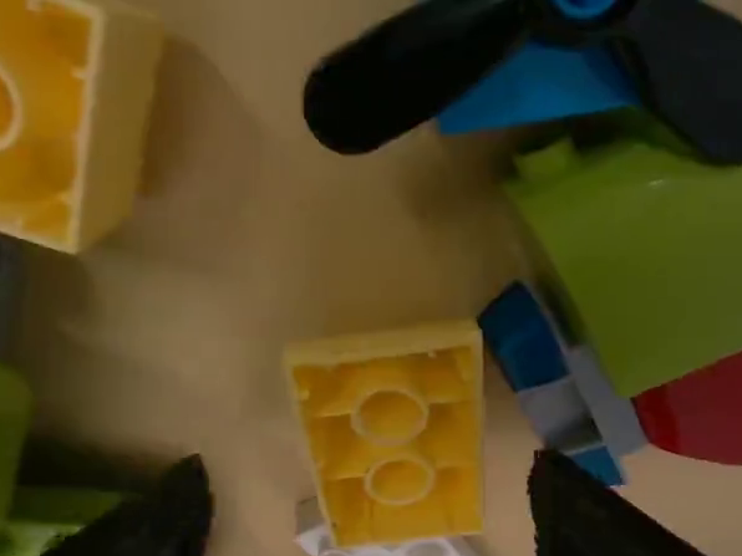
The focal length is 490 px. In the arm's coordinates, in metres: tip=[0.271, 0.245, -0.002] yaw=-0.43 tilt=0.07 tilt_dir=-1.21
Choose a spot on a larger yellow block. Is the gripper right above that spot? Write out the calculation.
Larger yellow block: pixel (387, 401)
Going straight down, the gripper lands at: (371, 469)
Error right in the picture ≈ 0.005 m
Error up in the picture ≈ 0.014 m
Picture right, in the arm's axes = (cos(yaw), sin(yaw)) = (cos(-0.43), sin(-0.43)) = (0.909, -0.417)
Picture up, in the arm's axes = (-sin(yaw), cos(yaw)) = (0.417, 0.909)
Move = error right * picture right + error up * picture up = 0.005 * (0.909, -0.417) + 0.014 * (0.417, 0.909) = (0.010, 0.011) m
New position = tip + move = (0.271, 0.245) + (0.010, 0.011) = (0.281, 0.256) m
Distance to move = sqrt(0.010^2 + 0.011^2) = 0.015 m
Lined up (within 0.02 m)? 0.015 < 0.02, so yes
